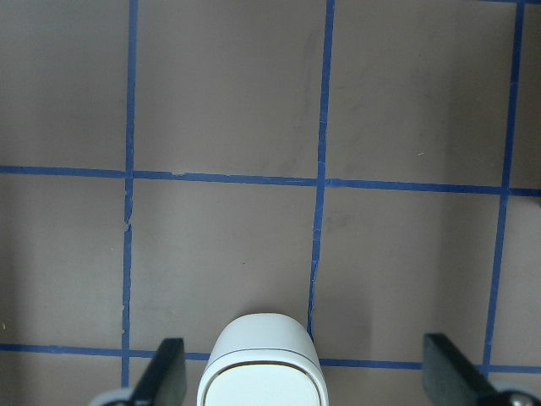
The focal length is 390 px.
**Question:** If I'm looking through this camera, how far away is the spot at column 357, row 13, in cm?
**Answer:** 47.5 centimeters

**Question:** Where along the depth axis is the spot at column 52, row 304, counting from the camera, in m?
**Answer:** 0.512 meters

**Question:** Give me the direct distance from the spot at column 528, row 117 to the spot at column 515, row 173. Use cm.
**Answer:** 7.2 centimeters

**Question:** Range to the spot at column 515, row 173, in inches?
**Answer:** 19.5 inches

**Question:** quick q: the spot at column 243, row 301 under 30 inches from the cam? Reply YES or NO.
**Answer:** YES

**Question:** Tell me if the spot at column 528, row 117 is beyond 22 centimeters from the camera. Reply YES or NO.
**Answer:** YES

